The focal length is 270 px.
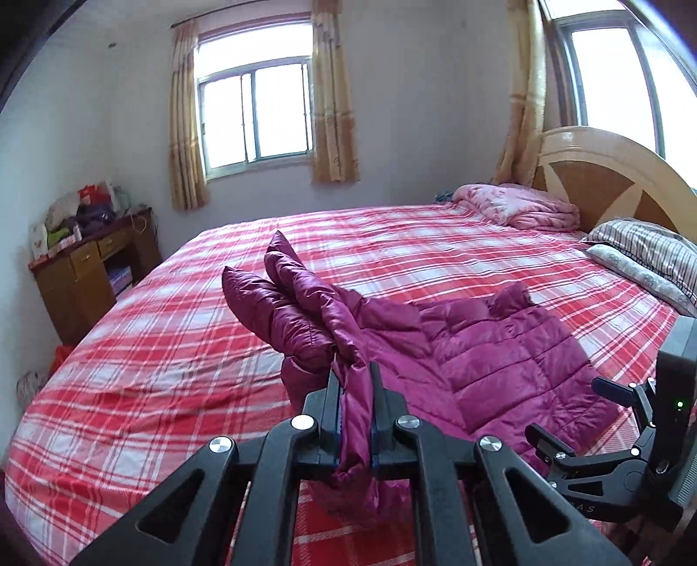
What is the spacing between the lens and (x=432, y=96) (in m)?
1.818

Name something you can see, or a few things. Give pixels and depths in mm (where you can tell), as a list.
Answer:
- wooden headboard [610, 174]
- cluttered wooden desk [87, 270]
- folded pink blanket [519, 207]: 948 mm
- jacket [501, 357]: 285 mm

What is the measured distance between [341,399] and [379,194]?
7.628 feet

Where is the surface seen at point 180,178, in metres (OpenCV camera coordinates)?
(-1.439, -1.031, 1.757)

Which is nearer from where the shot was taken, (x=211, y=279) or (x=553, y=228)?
(x=211, y=279)

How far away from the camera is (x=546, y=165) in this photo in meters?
1.093

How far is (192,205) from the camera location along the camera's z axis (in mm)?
1887

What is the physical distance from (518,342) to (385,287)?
0.997 ft

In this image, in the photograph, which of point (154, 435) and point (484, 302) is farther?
point (484, 302)

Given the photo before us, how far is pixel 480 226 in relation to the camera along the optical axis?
0.977 m

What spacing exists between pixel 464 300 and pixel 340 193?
6.587 feet

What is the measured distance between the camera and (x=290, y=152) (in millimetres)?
2035

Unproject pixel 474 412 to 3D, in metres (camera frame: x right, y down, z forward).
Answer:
(0.126, 0.114, 0.235)

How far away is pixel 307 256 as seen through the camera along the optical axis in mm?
757

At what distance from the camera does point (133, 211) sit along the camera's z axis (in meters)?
1.630

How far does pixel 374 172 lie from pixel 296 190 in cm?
68.5

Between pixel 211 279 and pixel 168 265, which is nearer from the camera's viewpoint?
pixel 211 279

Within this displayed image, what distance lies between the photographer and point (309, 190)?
2.125m
